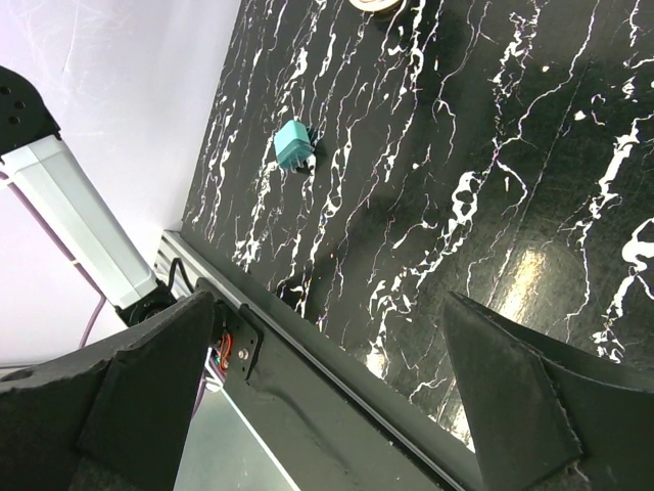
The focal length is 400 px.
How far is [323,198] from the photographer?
18.19 inches

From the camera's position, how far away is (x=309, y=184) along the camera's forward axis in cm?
48.4

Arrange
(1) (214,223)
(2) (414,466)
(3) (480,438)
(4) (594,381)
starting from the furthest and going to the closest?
1. (1) (214,223)
2. (2) (414,466)
3. (3) (480,438)
4. (4) (594,381)

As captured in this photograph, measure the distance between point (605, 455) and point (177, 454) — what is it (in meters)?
0.107

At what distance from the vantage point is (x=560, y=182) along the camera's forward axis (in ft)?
0.921

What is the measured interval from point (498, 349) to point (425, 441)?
27.8 centimetres

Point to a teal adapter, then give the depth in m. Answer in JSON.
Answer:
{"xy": [292, 144], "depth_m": 0.478}

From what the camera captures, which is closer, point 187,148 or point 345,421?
point 345,421

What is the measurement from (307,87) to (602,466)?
51.4 cm

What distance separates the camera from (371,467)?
0.364 m

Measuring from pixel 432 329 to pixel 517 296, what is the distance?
0.253ft

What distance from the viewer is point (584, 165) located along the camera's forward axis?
0.890 ft

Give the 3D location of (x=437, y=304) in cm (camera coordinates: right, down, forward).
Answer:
(9.1, 4.6, 34.0)

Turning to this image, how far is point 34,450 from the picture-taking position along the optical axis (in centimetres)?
6.1

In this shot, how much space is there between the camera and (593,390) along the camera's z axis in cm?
6.4

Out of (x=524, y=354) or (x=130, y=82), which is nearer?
(x=524, y=354)

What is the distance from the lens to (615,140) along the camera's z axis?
0.852 feet

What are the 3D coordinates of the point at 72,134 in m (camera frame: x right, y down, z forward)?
(-0.423, -0.188, 0.646)

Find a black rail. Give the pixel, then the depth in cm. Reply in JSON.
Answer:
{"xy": [337, 377], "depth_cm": 42.2}
